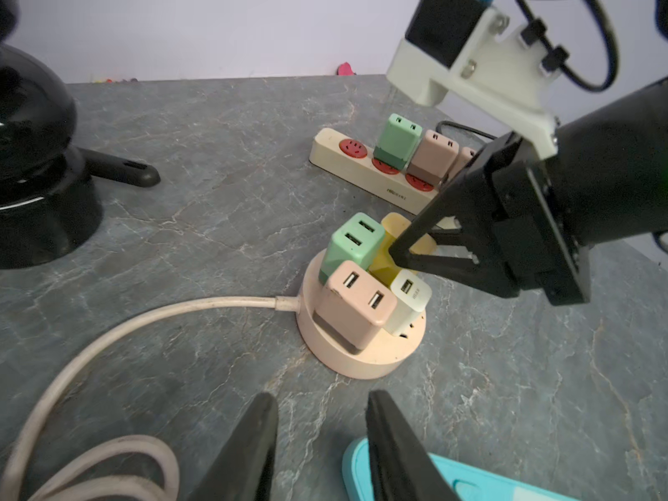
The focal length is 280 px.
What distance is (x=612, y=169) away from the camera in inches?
4.48

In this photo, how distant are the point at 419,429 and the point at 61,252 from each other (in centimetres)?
28.4

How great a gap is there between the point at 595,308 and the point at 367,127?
373mm

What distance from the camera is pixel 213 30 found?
410mm

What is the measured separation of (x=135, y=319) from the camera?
0.602 feet

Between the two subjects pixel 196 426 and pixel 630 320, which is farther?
pixel 630 320

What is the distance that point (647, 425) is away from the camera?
0.859 feet

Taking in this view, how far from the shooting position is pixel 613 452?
0.775 ft

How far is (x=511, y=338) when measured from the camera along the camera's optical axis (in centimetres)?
27.7

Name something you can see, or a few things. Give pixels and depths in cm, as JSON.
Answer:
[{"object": "small white plug", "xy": [407, 299], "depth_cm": 18.2}]

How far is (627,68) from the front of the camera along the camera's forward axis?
1.523 feet

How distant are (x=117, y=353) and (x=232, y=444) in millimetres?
152

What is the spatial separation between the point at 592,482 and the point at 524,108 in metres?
0.254

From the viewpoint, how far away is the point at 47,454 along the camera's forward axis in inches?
5.39

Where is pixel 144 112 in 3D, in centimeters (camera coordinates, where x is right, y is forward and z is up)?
(-23.2, 32.7, 15.7)

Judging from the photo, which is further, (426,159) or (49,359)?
(426,159)

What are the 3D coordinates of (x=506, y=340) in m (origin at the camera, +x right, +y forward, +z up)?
(0.159, 0.273, -0.078)

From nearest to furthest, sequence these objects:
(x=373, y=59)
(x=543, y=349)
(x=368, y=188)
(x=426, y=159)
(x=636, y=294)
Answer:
(x=543, y=349) → (x=426, y=159) → (x=368, y=188) → (x=636, y=294) → (x=373, y=59)
